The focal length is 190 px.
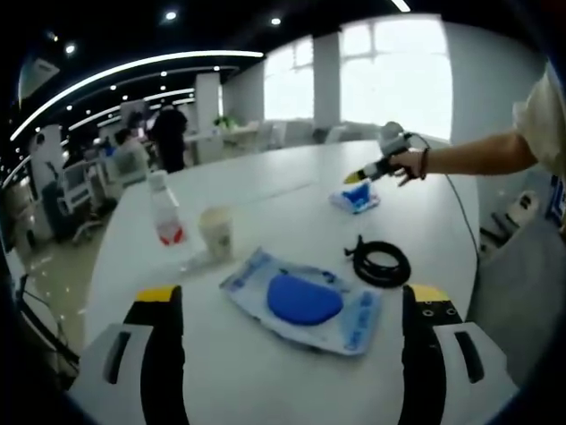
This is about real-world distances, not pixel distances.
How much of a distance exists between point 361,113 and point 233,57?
13.305 ft

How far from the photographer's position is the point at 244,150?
9.650ft

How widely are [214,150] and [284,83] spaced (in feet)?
7.093

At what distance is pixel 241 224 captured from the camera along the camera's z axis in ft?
1.432

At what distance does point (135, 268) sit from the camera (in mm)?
289

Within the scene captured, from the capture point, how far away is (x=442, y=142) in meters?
1.494

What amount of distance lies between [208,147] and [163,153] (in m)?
0.858

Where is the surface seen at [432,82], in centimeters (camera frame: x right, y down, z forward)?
(174.1, -152.0, 129.6)

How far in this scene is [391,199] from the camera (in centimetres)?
52.6

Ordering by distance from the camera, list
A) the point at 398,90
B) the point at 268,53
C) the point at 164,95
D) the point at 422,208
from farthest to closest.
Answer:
the point at 164,95 > the point at 268,53 > the point at 398,90 > the point at 422,208

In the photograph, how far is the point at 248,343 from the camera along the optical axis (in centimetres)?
19.2

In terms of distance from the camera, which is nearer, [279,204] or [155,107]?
[279,204]

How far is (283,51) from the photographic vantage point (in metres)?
3.053

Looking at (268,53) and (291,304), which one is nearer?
(291,304)

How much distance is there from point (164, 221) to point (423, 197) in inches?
28.90

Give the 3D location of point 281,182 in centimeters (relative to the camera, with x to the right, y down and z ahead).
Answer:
(-0.7, -10.9, 67.6)

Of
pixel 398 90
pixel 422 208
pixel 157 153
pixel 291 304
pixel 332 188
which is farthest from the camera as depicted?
pixel 157 153

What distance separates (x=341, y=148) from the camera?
1294mm

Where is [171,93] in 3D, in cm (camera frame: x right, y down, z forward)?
(-374.4, -385.1, 453.4)

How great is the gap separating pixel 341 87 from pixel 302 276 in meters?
3.085

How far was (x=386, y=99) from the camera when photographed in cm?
193.7

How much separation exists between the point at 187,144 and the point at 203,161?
16.28 inches

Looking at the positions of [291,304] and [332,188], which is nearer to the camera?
[291,304]
